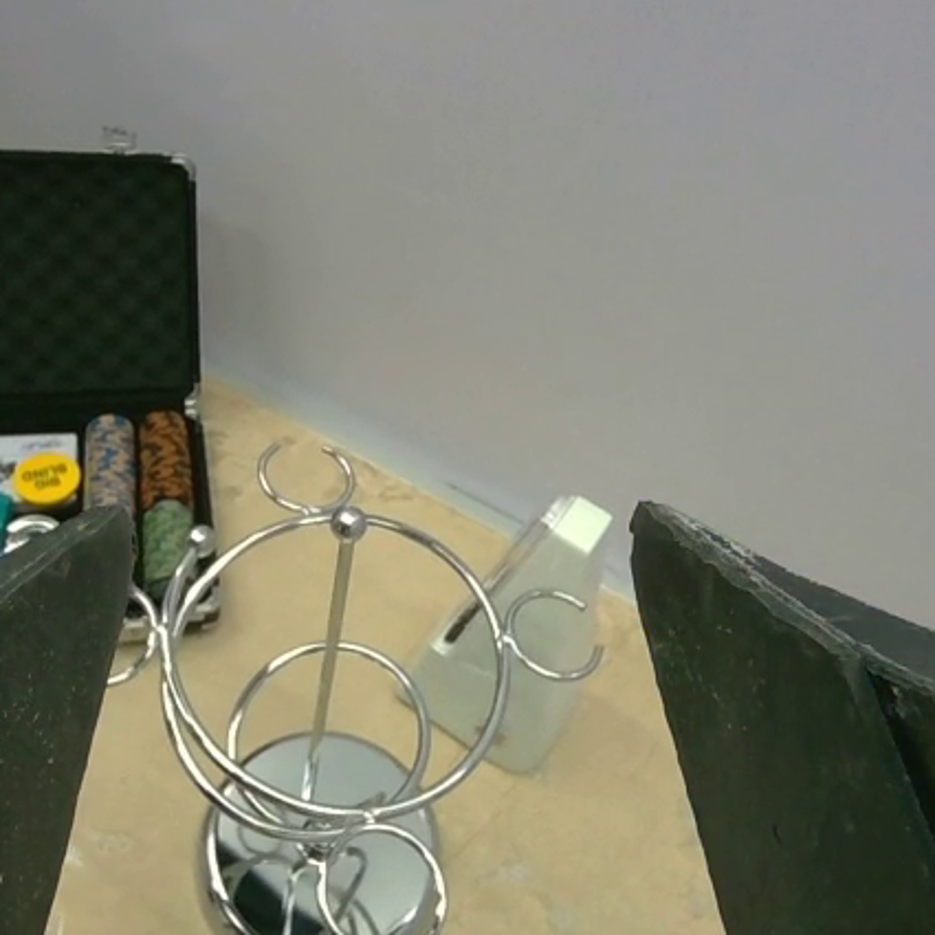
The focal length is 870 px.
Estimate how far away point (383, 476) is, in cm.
77.5
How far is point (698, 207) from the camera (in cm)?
56.0
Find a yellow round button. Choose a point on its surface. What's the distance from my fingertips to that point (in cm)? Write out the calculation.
Where the fingertips would meet: pixel (378, 524), depth ~ 14.9 cm
Yellow round button: pixel (49, 478), depth ~ 67.1 cm
Ahead = object depth - fingertip depth = 67.1 - 14.9 = 52.2 cm
Right of the fingertips ~ -26.1 cm
Down from the fingertips ~ 2.7 cm
Distance = sqrt(ahead**2 + right**2 + down**2) = sqrt(52.2**2 + (-26.1)**2 + 2.7**2) = 58.4 cm
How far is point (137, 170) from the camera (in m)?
0.680
